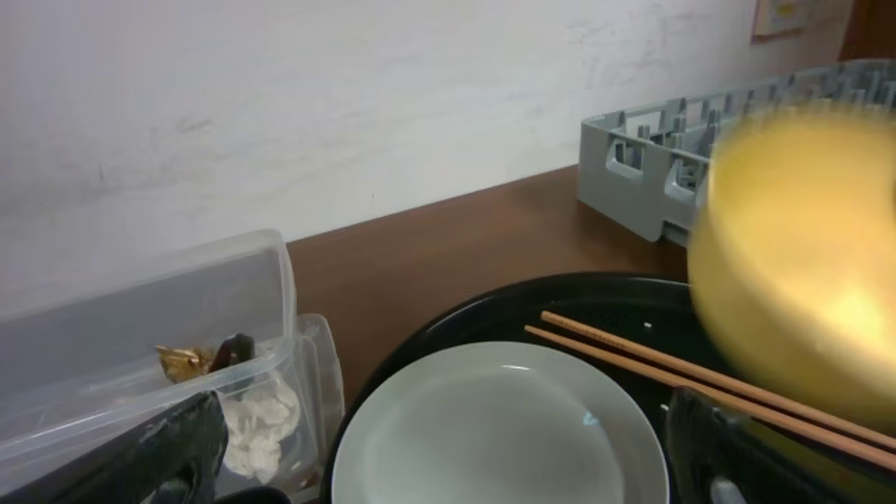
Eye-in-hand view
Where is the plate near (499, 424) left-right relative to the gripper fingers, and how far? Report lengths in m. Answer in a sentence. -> The left/right gap between the gripper fingers and the plate near (499, 424) measures 0.034 metres right.
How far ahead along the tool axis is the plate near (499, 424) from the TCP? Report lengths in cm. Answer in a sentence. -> Ignoring sideways offset, the plate near (499, 424) is ahead of the fingertips along the tool axis by 15.0 centimetres.
